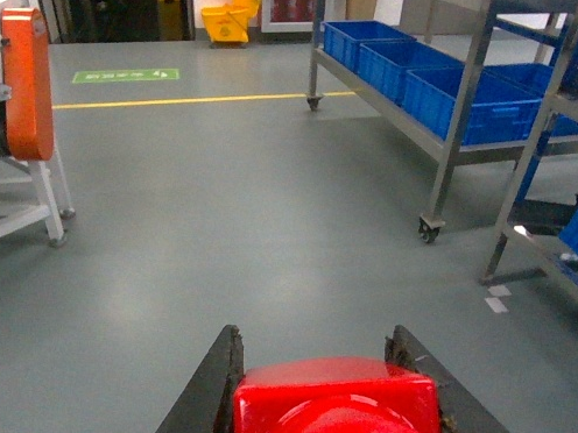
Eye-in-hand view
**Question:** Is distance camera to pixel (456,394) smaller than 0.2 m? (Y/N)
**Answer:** Y.

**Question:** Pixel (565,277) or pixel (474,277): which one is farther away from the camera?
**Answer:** pixel (474,277)

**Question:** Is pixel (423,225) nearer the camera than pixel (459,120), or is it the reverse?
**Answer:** pixel (459,120)

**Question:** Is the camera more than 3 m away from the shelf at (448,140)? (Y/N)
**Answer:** N.

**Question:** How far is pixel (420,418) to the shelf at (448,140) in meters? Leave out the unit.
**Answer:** 1.68

